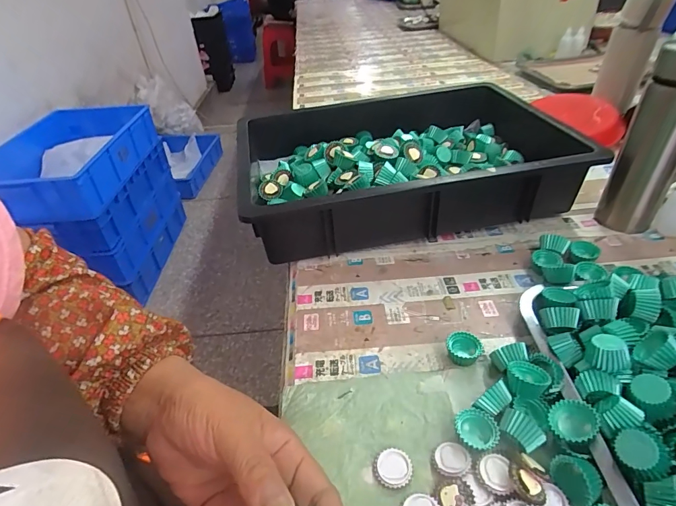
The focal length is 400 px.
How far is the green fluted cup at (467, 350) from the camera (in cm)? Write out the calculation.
Endpoints: (446, 348), (483, 348)
Actual size ≈ 3.5 cm
Size in the image = 483 - 446 = 37 px
Distance from the camera = focal length × actual size / size in the image = 400 × 3.5 / 37 = 37.8 cm
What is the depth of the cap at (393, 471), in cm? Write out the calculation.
Endpoints: (393, 447), (393, 489)
Actual size ≈ 3.1 cm
Size in the image = 489 - 447 = 42 px
Distance from the camera = focal length × actual size / size in the image = 400 × 3.1 / 42 = 29.5 cm
